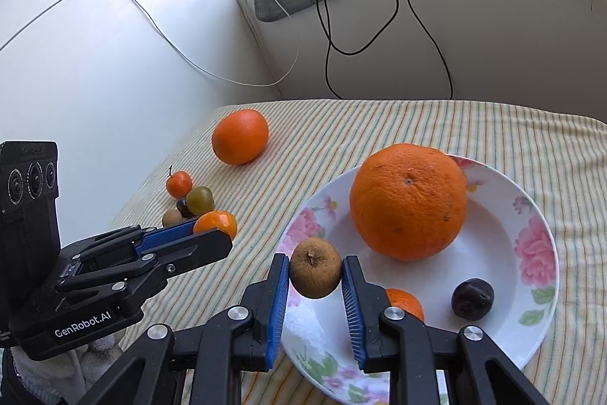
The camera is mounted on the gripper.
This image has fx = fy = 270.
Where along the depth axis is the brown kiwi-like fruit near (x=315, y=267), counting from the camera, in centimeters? Estimated at 10.9 cm.
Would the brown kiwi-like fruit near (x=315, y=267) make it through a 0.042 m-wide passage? Yes
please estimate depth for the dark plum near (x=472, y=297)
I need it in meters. 0.113 m.
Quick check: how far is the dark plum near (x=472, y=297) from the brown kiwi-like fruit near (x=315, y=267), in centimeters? 8.6 cm or so.
